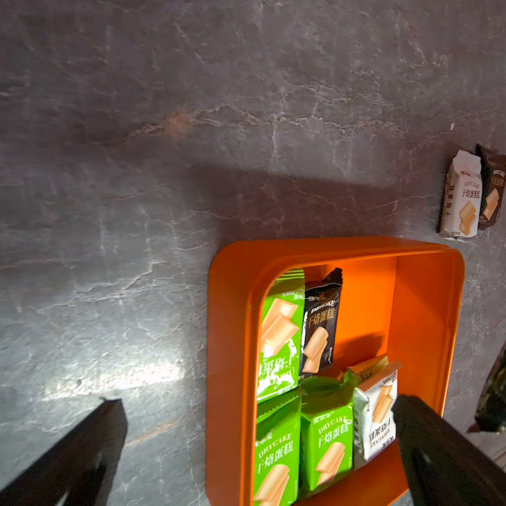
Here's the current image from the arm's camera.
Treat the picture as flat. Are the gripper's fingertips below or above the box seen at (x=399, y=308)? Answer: below
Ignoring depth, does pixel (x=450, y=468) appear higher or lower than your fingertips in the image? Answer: lower
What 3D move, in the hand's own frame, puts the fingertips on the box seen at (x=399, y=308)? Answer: right 13.3 cm; down 7.9 cm; forward 15.5 cm
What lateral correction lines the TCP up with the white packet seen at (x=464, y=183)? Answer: right 20.5 cm
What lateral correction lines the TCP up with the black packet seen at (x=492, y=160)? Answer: right 25.8 cm
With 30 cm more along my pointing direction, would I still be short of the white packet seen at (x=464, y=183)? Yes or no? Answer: no
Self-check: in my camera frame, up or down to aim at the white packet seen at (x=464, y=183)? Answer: up
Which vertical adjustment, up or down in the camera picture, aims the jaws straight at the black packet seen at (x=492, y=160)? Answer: up
